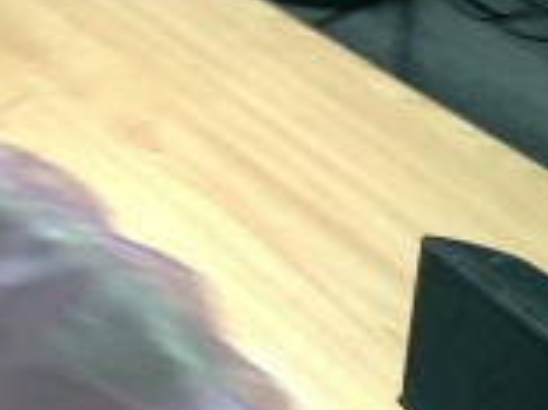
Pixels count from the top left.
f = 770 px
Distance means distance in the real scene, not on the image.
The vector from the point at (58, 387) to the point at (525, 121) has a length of 64.6 inches.
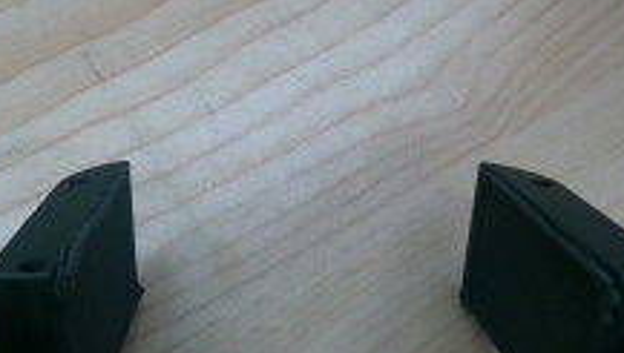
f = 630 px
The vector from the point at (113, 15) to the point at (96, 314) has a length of 3.2 inches.
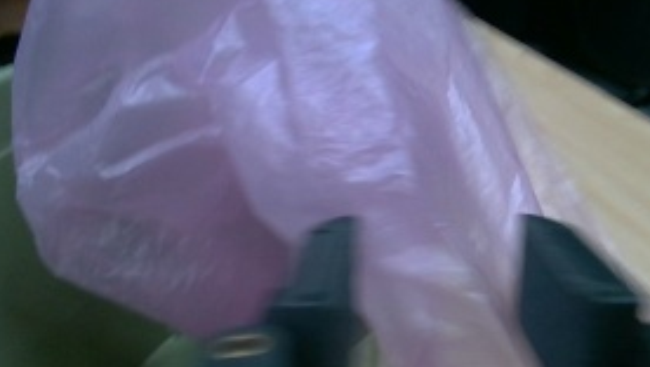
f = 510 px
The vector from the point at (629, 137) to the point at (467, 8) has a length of 51.7 inches.
